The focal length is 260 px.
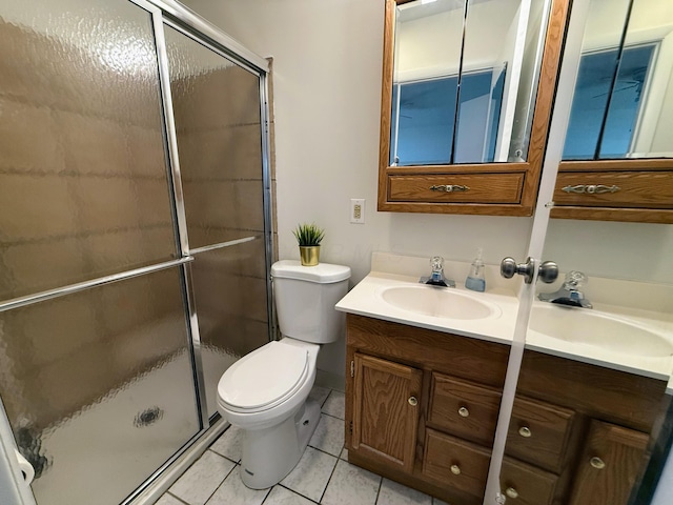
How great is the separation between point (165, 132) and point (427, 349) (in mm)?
1280

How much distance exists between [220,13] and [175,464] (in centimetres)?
232

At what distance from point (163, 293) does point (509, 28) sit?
1.74m

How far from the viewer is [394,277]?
1323mm

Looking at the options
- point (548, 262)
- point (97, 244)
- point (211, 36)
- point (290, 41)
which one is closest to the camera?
point (548, 262)

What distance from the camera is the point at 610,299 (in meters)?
0.93

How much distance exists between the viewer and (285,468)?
117 cm

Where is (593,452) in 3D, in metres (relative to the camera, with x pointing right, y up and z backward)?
(0.66, -0.52, -0.68)

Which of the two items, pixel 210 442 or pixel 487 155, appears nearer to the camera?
pixel 487 155

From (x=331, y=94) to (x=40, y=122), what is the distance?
1.09 m

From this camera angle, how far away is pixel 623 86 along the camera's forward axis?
71 centimetres

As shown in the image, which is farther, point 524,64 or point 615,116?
point 524,64

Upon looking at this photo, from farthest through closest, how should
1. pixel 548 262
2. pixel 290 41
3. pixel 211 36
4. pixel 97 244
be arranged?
pixel 290 41 > pixel 211 36 > pixel 97 244 > pixel 548 262

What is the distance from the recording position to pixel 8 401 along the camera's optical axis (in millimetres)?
758

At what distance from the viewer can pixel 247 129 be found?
145cm

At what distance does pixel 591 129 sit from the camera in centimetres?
76

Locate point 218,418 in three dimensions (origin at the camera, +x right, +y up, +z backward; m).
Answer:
(-0.64, -0.90, -1.44)

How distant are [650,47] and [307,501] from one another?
1824 mm

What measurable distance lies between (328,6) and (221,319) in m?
1.64

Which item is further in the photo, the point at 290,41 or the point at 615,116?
the point at 290,41

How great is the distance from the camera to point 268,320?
1.75 m

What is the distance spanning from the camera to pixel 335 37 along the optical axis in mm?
1271

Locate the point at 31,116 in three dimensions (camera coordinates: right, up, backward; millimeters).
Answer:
(-866, 386, -750)
